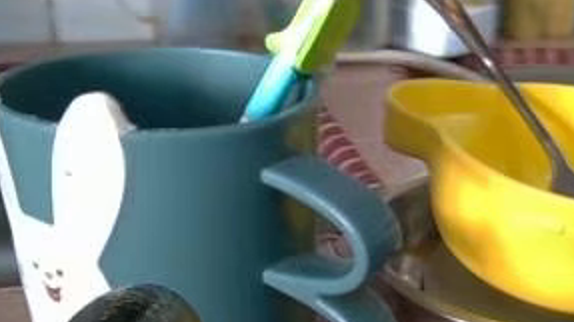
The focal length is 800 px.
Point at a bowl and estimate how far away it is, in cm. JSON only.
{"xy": [563, 267], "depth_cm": 23.4}
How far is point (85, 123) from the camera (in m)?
0.166
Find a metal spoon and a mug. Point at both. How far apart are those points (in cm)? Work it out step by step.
Metal spoon: at (563, 167), depth ≈ 28.4 cm
Mug: at (181, 197), depth ≈ 17.4 cm
Gap across the image ≈ 10.7 cm
Depth gap = 28.4 - 17.4 = 11.0 cm
Straight-line distance = √(gap across the image² + depth gap²) = √(10.7² + 11.0²) = 15.3 cm
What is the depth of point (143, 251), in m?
0.178
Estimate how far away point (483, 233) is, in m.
0.243
